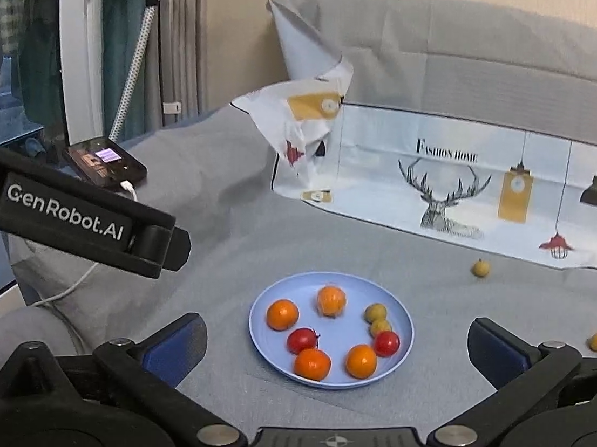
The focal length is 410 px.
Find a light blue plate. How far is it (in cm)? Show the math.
Pixel: (340, 332)
Edges: (250, 310), (409, 350)
Span in pixels = √((409 - 250)² + (350 - 310)²) = 164 px
Actual span ≈ 19.5 cm
Depth = focal length · actual span / span in pixels = 410 · 19.5 / 164 = 48.8 cm
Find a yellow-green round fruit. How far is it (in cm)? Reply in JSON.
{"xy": [375, 310], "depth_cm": 49.6}
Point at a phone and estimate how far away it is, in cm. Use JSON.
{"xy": [100, 159], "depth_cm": 46.5}
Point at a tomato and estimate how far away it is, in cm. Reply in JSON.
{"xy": [304, 337], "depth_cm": 43.8}
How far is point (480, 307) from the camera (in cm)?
54.3
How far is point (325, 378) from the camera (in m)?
0.414
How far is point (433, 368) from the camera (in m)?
0.441
